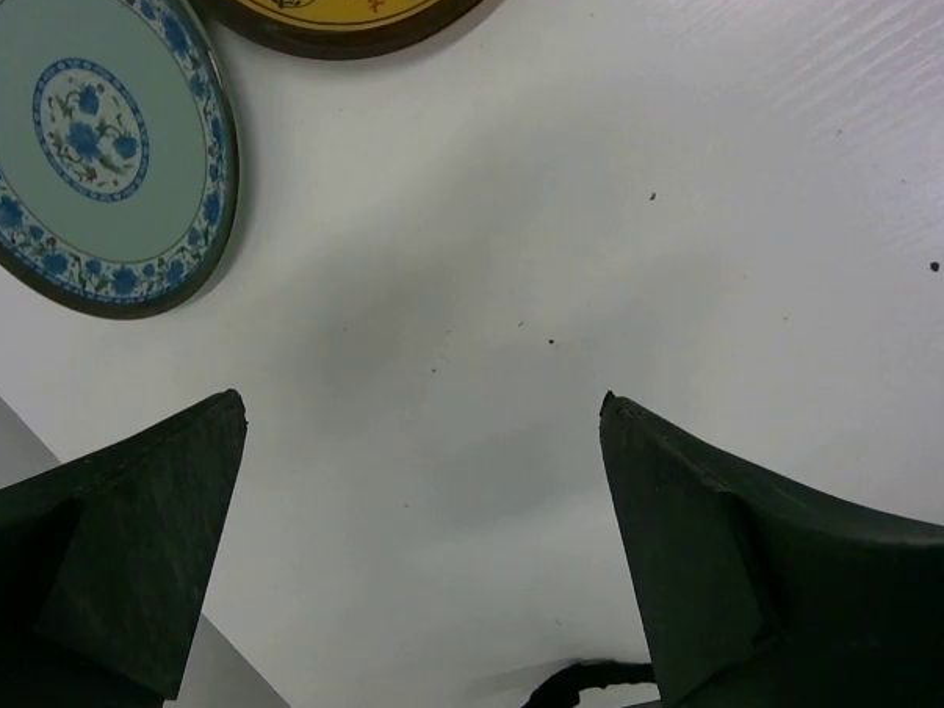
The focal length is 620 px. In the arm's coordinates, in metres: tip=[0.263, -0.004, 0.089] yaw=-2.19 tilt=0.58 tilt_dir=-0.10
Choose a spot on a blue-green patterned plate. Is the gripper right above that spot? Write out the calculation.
Blue-green patterned plate: at (90, 140)
Going straight down, the gripper lands at: (503, 301)
Gap right in the picture ≈ -0.164 m
Gap up in the picture ≈ 0.056 m
Picture right, in the arm's axes = (cos(yaw), sin(yaw)) = (cos(-2.19), sin(-2.19)) = (-0.580, -0.814)
Picture up, in the arm's axes = (-sin(yaw), cos(yaw)) = (0.814, -0.580)
Move = gap right × picture right + gap up × picture up = -0.164 × (-0.580, -0.814) + 0.056 × (0.814, -0.580) = (0.141, 0.101) m
Goal = tip + move = (0.263, -0.004) + (0.141, 0.101) = (0.404, 0.097) m
Length of the move = √(0.141² + 0.101²) = 0.173 m
Lined up (within 0.02 m)? 0.173 ≥ 0.02, so no
